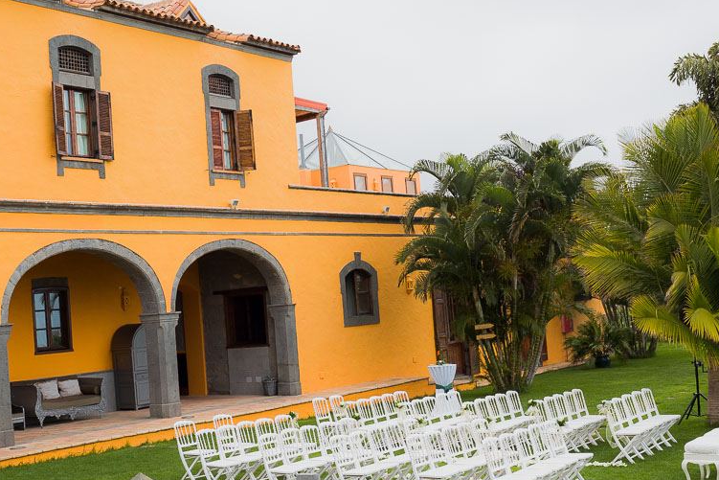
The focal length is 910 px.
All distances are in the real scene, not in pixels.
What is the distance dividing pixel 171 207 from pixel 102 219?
4.83ft

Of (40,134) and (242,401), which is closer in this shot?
(40,134)

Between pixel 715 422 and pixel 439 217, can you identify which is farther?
pixel 439 217

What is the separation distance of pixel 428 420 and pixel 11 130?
7946 mm

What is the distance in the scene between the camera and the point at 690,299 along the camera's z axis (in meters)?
11.6

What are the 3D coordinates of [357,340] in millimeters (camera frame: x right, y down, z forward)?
(-50, 2243, 20338)

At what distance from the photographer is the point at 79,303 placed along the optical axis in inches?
693

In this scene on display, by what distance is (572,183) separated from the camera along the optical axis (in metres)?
18.0

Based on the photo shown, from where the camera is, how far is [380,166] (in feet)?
100

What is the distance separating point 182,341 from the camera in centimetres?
2080

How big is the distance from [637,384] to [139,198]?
10865mm

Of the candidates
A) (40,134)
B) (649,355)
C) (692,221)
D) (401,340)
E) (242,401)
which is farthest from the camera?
(649,355)

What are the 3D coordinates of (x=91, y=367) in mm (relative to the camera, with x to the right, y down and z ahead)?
(-5287, 2513, 17676)

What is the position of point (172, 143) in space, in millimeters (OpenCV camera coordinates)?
(-3483, -1803, 16813)

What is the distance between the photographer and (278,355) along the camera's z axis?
18768 millimetres

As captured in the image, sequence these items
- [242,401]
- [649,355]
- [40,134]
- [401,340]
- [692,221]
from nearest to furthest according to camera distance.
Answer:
[692,221]
[40,134]
[242,401]
[401,340]
[649,355]

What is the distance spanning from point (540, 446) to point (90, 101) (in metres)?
9.41

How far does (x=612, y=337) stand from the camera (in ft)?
82.3

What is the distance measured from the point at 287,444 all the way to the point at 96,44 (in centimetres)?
837

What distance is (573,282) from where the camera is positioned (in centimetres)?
1985

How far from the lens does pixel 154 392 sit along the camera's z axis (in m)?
15.8

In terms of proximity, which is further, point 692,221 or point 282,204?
point 282,204

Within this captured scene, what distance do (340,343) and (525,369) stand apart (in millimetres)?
3964
